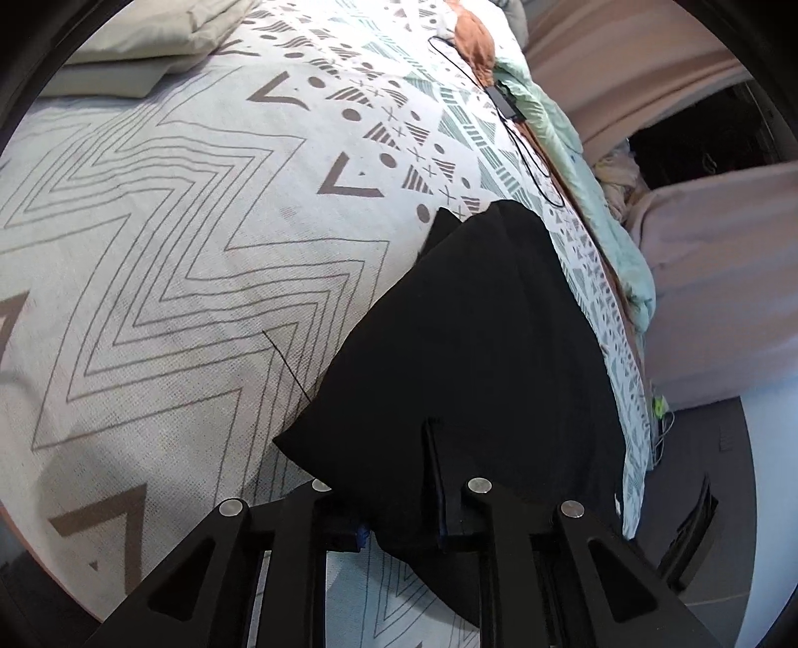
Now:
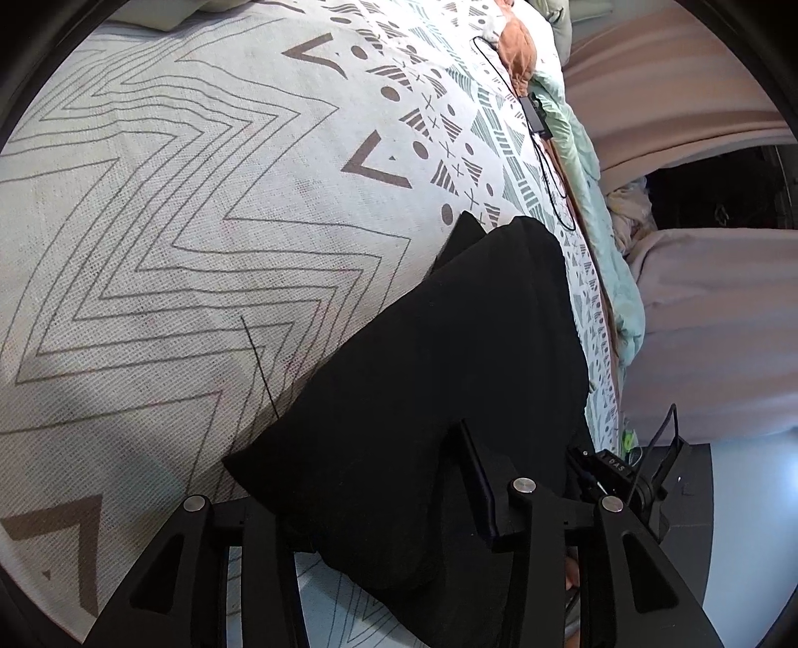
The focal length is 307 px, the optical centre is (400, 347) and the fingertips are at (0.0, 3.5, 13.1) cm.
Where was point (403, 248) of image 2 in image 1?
[384, 250]
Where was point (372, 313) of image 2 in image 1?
[364, 309]
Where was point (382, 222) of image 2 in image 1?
[361, 231]
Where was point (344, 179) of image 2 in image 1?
[321, 200]
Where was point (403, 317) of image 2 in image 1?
[395, 309]
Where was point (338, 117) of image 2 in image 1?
[307, 147]
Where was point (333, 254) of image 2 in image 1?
[322, 264]
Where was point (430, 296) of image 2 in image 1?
[415, 288]
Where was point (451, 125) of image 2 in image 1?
[417, 130]
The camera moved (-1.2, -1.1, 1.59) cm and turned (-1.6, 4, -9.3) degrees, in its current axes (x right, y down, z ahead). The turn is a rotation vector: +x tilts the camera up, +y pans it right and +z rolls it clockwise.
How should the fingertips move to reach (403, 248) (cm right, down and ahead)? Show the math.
Match in image 1: (384, 250)
Lens distortion: small
With the camera's turn undone = (384, 250) rotated by (1.6, -4, 9.3) degrees = (379, 237)
Disparity in x = 379 - 403 = -24 px
Pixels from centre = 379 - 400 = -21 px
Depth = (focal length × move right - pixels from centre × move ahead) / disparity = (307 × (-1.2) - (-21) × 1.59) / (-24) = (-368.4 - (-33.39)) / (-24) = -335.01 / (-24) = 14.0 cm
Right of the camera = (x - centre x) × depth / focal length = (403 - 400) × 14.0 / 307 = 0.1 cm
Down from the camera = (y - centre y) × depth / focal length = (248 - 347) × 14.0 / 307 = -4.5 cm
Offset = (right, down, depth) - fingertips = (0.1, -4.5, 14.0) - (0.0, 3.5, 13.1) = (0.1, -8.0, 0.9) cm
Between the fingers? no
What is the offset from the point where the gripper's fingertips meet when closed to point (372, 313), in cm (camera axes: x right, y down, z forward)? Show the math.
Match in image 1: (364, 309)
Lens distortion: small
With the camera's turn undone = (364, 309) rotated by (1.6, -4, 9.3) degrees = (349, 293)
Disparity in x = 349 - 372 = -23 px
Pixels from centre = 349 - 400 = -51 px
Depth = (focal length × move right - pixels from centre × move ahead) / disparity = (307 × (-1.2) - (-51) × 1.59) / (-23) = (-368.4 - (-81.09)) / (-23) = -287.31 / (-23) = 12.5 cm
Right of the camera = (x - centre x) × depth / focal length = (372 - 400) × 12.5 / 307 = -1.1 cm
Down from the camera = (y - centre y) × depth / focal length = (313 - 347) × 12.5 / 307 = -1.4 cm
Offset = (right, down, depth) - fingertips = (-1.1, -1.4, 12.5) - (0.0, 3.5, 13.1) = (-1.1, -4.9, -0.6) cm
Between the fingers? no
